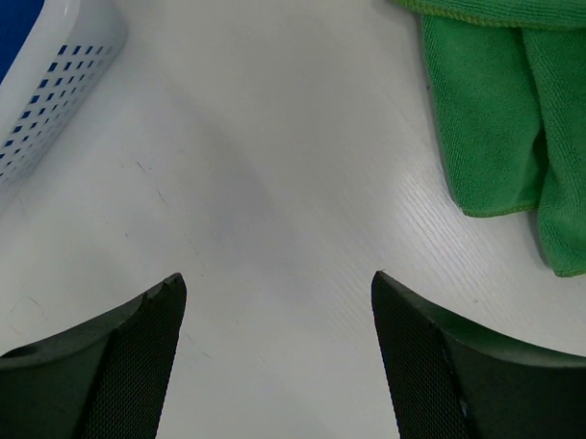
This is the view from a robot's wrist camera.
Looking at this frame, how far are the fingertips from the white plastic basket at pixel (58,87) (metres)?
0.165 m.
